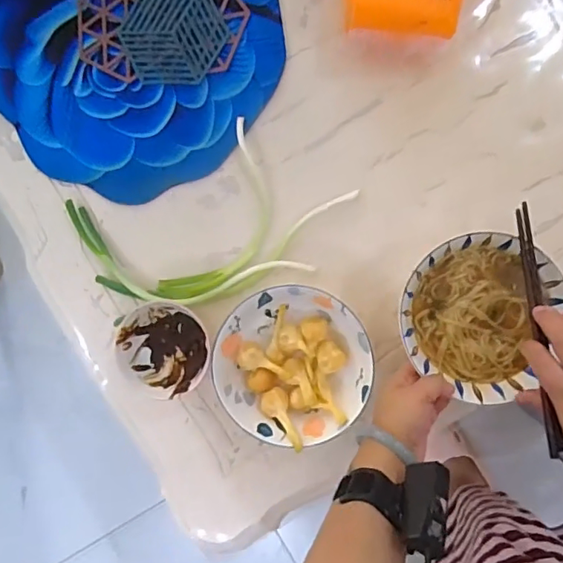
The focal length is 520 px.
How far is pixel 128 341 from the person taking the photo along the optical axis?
61.6 centimetres

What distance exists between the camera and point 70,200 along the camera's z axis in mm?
652

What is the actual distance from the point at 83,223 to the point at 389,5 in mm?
437

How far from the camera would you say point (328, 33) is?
0.623m

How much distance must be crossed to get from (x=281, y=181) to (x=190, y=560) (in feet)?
3.103

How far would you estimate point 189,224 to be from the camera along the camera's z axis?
646mm

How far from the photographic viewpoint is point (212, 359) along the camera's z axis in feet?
1.899

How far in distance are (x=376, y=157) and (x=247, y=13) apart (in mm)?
236

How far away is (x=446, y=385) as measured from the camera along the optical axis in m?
0.529

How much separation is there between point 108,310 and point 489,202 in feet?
1.586

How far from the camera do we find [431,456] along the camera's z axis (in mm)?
1073

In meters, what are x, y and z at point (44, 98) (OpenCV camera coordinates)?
(-0.302, -0.234, 0.661)

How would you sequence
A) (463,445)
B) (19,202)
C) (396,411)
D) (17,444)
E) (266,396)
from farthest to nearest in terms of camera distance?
(17,444)
(463,445)
(19,202)
(266,396)
(396,411)

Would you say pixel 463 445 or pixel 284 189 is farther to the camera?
pixel 463 445

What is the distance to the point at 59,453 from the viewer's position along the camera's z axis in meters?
1.245

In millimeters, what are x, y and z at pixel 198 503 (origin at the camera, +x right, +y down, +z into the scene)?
(-106, 283, 661)

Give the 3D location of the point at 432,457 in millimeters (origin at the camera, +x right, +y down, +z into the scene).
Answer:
(309, 361, 1059)

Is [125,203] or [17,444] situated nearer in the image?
[125,203]

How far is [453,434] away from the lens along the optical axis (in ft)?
3.500

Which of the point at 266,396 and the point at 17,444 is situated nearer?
the point at 266,396

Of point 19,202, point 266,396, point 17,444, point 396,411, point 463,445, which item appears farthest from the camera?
point 17,444

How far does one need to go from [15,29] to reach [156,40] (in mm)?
190

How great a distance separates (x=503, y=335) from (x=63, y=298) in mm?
540
